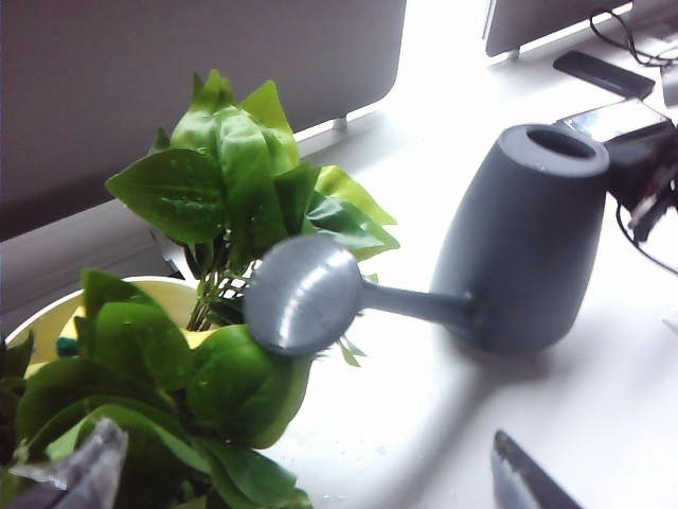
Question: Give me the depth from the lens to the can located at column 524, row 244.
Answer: Roughly 14.2 inches.

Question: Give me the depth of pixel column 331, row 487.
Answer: Roughly 14.9 inches.

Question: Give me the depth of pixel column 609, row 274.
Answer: Roughly 21.4 inches.

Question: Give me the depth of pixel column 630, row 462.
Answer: Roughly 15.8 inches.

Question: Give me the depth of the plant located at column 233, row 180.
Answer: Roughly 9.9 inches.

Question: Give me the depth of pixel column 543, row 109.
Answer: Roughly 30.5 inches.

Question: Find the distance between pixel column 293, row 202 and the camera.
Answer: Its depth is about 9.1 inches.

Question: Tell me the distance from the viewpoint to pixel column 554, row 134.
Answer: Roughly 14.8 inches.

